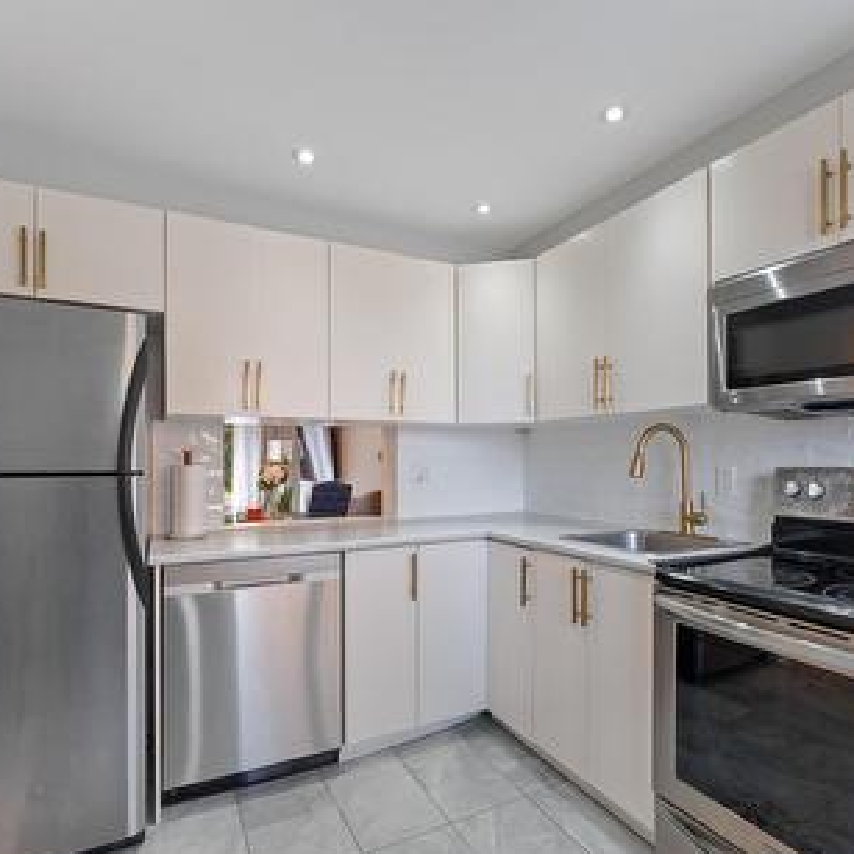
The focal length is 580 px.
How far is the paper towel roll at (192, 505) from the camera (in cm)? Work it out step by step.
Endpoints: (189, 463), (189, 538)
Actual size ~ 31.1 cm
Size in the image = 538 - 463 = 75 px
Depth = focal length * actual size / size in the image = 580 * 31.1 / 75 = 240.5 cm
